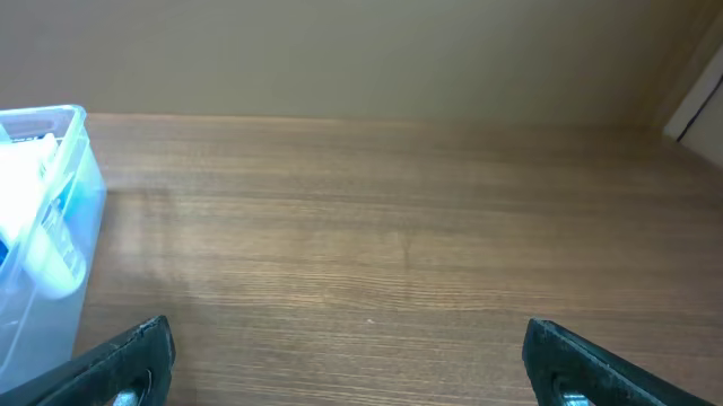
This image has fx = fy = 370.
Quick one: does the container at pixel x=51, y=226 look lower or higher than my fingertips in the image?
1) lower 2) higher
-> 2)
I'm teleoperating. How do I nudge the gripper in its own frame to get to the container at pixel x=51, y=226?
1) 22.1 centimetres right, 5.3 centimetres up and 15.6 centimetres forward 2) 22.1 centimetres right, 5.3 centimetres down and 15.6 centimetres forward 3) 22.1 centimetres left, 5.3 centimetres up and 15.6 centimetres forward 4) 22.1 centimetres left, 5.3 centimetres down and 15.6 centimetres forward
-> 4)
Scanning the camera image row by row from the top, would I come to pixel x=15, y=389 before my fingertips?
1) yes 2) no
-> 2)
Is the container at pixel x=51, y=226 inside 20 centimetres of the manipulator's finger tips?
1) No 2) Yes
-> 1)
